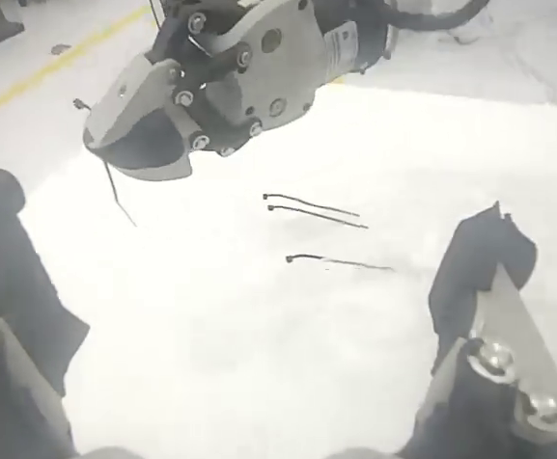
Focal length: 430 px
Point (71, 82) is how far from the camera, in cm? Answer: 204.3 cm
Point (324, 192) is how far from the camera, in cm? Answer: 45.1 cm
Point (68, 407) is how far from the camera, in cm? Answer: 31.3 cm
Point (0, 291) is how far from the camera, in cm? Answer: 8.7 cm
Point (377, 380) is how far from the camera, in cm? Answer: 31.5 cm
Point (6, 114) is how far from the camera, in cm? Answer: 188.6 cm
